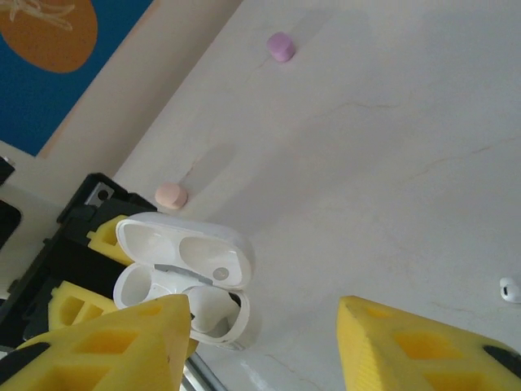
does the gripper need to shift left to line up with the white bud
nope
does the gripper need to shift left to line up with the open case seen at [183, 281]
yep
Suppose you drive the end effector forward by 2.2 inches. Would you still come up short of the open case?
nope
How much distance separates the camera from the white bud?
approx. 11.5 inches
